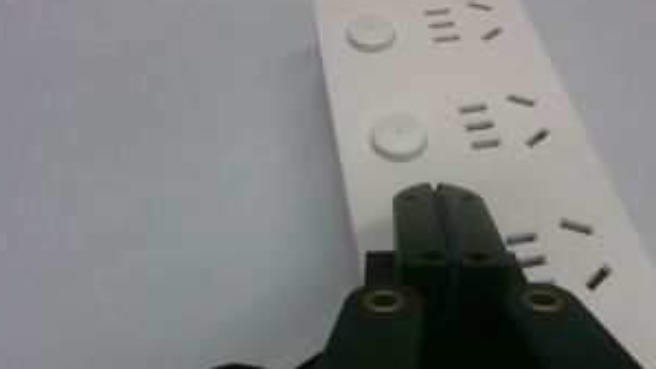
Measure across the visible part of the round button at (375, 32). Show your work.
Actual size ≈ 1.4 cm
Edge pixels: (347, 32), (393, 32)
Size in pixels = 393 − 347 = 46 px
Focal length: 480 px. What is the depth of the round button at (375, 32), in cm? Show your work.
Depth = focal length × actual size ÷ size in pixels = 480 × 1.4 ÷ 46 = 14.6 cm
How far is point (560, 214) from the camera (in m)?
0.12
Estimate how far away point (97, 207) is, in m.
0.15
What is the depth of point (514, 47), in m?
0.15
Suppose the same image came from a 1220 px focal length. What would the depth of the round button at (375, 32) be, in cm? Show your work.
Depth = focal length × actual size ÷ size in pixels = 1220 × 1.4 ÷ 46 = 37.1 cm
